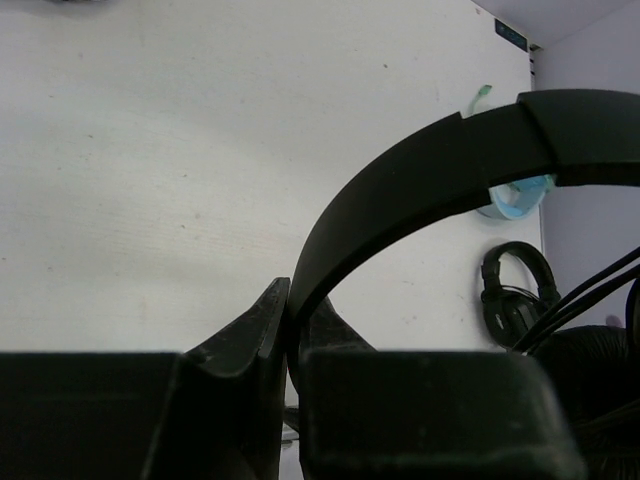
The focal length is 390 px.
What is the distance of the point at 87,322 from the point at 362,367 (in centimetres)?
39.4

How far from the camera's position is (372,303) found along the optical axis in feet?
1.72

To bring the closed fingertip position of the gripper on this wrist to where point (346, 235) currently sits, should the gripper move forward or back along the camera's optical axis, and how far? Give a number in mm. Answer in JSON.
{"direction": "back", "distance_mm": 68}

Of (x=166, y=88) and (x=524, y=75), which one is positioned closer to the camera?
(x=166, y=88)

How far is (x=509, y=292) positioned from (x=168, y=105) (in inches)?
21.03

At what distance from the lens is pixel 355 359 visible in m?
0.03

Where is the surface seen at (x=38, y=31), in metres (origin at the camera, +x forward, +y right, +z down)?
(0.367, -0.259, -0.201)

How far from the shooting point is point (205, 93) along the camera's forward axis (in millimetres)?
444

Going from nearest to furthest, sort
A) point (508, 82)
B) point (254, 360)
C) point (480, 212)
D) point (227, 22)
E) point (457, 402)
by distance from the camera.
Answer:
1. point (457, 402)
2. point (254, 360)
3. point (227, 22)
4. point (480, 212)
5. point (508, 82)

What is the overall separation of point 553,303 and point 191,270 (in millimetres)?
597

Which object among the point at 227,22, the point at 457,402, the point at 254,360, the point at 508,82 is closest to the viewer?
the point at 457,402

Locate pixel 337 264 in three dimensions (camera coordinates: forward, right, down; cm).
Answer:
(8.1, 0.5, 0.4)

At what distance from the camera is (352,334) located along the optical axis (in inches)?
3.58

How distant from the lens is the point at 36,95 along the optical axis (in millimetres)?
360

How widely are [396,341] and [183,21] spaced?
0.48m

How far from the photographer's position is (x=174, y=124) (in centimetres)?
42.2

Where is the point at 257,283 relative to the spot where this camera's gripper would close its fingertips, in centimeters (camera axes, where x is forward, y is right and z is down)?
(29.7, -5.7, 2.8)

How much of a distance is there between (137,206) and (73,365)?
1.295 feet

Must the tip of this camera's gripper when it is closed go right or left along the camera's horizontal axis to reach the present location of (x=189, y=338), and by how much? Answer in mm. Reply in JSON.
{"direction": "left", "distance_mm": 121}

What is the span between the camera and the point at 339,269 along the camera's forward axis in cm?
8.1

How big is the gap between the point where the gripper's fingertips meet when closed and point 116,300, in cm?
29.1

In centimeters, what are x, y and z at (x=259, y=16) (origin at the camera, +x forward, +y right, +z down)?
(49.2, -6.7, -28.7)

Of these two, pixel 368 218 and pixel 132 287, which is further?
pixel 132 287

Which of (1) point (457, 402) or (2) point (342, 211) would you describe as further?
(2) point (342, 211)

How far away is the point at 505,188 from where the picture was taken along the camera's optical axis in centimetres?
69.9

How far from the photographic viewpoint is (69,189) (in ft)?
1.20

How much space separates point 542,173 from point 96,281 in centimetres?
39.0
